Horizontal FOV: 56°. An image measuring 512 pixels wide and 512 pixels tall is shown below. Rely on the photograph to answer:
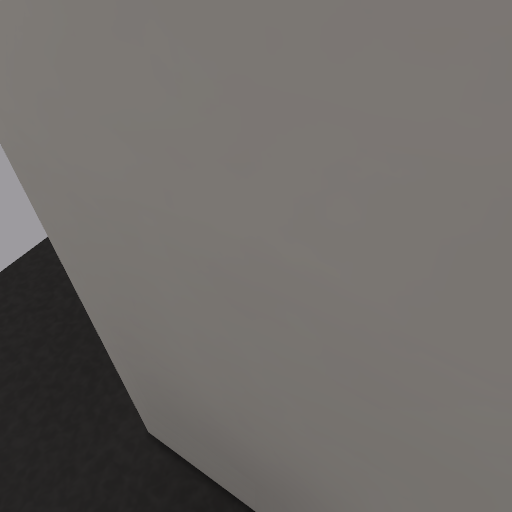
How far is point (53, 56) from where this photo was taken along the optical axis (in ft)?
2.188

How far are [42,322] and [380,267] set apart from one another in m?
2.238

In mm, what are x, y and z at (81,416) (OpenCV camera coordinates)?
(-744, 684, 2049)

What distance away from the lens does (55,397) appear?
83.35 inches

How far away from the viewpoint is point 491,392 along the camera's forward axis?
578 mm

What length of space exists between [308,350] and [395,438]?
0.680 feet

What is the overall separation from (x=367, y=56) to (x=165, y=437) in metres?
1.736

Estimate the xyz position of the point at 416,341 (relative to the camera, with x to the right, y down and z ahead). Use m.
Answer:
(0.200, 0.107, 0.599)

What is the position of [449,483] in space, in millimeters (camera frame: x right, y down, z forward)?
(313, 369, 778)

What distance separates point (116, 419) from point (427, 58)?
199.6 cm

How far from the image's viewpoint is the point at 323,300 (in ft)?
2.165

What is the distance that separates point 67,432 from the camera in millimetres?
2003

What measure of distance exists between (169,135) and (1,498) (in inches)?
72.33

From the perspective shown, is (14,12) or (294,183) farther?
(14,12)

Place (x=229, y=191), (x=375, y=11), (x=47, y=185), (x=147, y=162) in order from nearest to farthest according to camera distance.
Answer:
(x=375, y=11) < (x=229, y=191) < (x=147, y=162) < (x=47, y=185)

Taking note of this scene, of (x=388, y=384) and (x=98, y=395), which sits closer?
(x=388, y=384)

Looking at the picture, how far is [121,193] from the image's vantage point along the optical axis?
2.639 feet

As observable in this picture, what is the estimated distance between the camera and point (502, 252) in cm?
44.5

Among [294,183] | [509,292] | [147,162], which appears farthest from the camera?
[147,162]

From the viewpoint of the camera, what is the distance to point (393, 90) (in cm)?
40.7

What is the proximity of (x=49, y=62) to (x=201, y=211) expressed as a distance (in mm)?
300

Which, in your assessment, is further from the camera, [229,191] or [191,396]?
[191,396]

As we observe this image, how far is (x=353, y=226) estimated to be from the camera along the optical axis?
53.6 centimetres
